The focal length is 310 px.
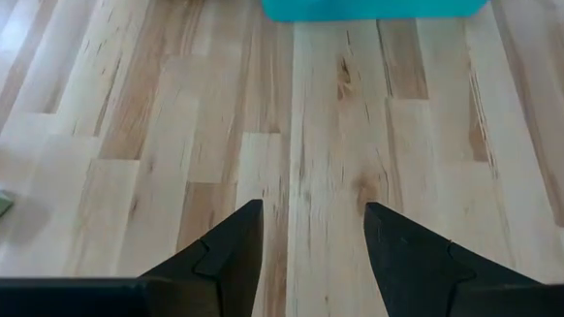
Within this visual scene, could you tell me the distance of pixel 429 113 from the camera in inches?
11.70

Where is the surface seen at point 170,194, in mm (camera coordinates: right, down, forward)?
(-95, 31, 267)

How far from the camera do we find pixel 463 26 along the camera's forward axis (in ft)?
1.12

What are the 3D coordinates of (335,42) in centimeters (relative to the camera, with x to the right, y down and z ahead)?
(5.7, -12.3, 33.3)

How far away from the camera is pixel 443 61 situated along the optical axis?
1.058 ft

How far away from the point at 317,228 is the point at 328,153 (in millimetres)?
68

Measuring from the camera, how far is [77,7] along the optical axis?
1.172ft

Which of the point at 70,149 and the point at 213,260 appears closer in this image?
the point at 213,260

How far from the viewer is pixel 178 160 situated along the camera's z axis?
28.0cm

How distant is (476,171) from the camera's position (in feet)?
0.90

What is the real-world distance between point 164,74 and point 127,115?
2.20 inches

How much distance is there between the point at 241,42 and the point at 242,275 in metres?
0.30

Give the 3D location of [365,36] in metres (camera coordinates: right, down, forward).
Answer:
(0.089, -0.130, 0.336)

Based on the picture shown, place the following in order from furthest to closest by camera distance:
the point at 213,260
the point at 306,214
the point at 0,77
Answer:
1. the point at 0,77
2. the point at 306,214
3. the point at 213,260

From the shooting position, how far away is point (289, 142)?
286mm

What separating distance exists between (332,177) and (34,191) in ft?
0.84

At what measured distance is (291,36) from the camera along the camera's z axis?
0.34m

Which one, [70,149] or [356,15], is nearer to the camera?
[70,149]

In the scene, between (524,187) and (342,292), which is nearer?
(342,292)

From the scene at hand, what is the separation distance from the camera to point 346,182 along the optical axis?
0.886ft

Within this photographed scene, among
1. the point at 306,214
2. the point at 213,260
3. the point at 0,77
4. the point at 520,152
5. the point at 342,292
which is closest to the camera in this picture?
the point at 213,260

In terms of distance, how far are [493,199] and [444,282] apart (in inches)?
9.91

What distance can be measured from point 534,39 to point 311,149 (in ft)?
0.91
